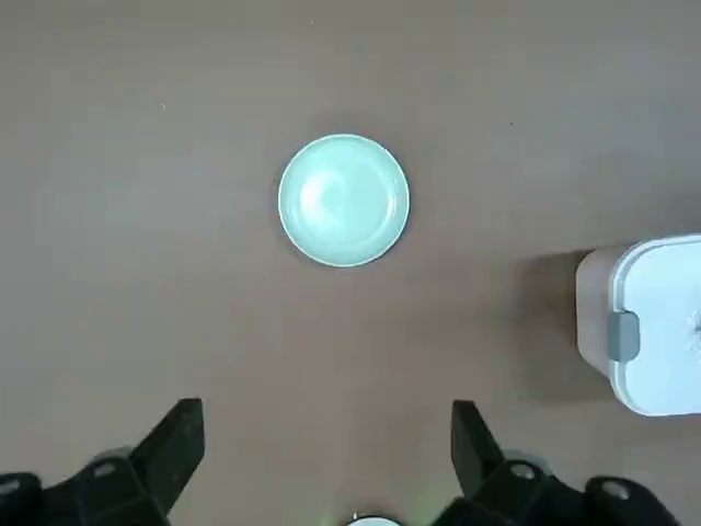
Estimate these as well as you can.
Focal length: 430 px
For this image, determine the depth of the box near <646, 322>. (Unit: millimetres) Roughly 552 mm from the viewpoint.
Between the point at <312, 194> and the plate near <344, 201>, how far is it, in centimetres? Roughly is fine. Straight line: 5 cm.
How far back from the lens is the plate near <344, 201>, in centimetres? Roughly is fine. I'd say 66 cm.
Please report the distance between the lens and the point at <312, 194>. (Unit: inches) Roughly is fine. It's roughly 26 in from the lens.
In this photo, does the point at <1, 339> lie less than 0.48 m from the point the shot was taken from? no
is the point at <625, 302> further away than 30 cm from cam yes
